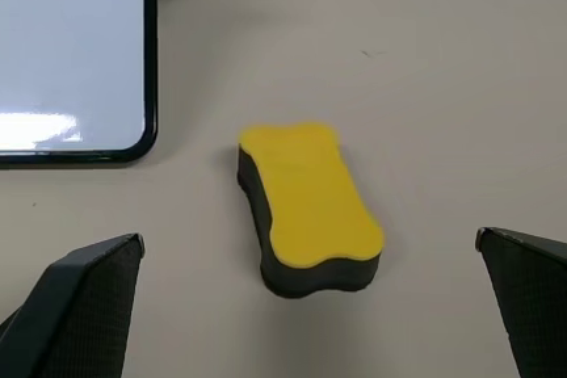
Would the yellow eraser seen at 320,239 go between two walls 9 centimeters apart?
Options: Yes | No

Yes

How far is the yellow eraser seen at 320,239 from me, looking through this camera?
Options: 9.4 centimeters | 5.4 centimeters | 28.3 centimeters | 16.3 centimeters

16.3 centimeters

